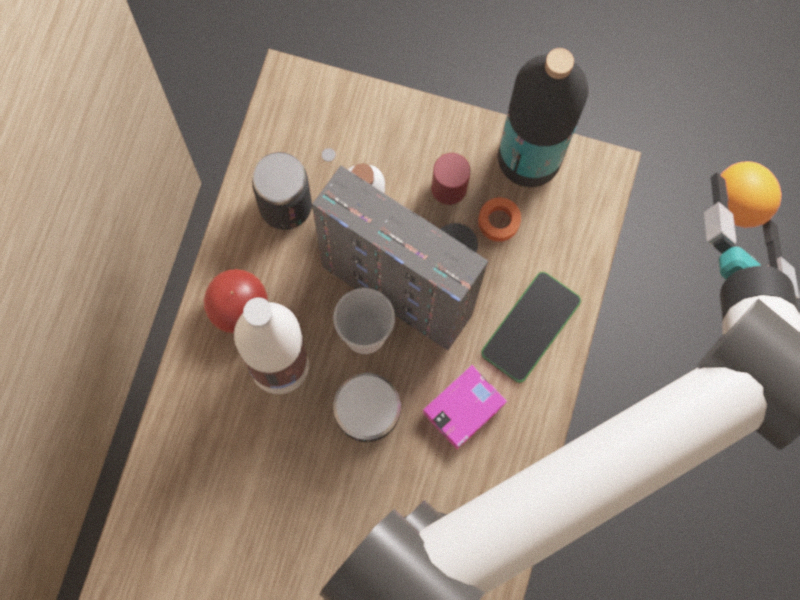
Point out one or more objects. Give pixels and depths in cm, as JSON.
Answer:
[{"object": "jar", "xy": [282, 191], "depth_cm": 162.6}]

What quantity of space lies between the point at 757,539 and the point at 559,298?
0.944 metres

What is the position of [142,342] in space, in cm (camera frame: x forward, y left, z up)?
(245.9, 48.6, -8.0)

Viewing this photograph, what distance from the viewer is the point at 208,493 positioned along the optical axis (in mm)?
1652

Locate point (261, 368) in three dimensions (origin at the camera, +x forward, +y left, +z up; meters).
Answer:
(1.518, 0.161, -0.080)

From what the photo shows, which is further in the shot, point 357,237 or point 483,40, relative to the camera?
point 483,40

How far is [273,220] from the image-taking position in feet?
5.567

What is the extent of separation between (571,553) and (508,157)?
0.975m

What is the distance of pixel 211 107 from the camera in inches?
102.40

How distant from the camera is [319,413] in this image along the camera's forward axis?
167.9 centimetres

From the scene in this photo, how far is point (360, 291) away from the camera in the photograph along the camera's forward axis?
1.623m

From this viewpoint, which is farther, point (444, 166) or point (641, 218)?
point (641, 218)

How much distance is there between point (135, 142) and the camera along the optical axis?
2047 millimetres

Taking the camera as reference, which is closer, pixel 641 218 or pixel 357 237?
pixel 357 237

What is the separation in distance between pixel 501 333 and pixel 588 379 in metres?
0.819

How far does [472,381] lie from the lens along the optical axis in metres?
1.663

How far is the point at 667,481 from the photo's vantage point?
119.5 cm

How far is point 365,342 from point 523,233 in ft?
0.847
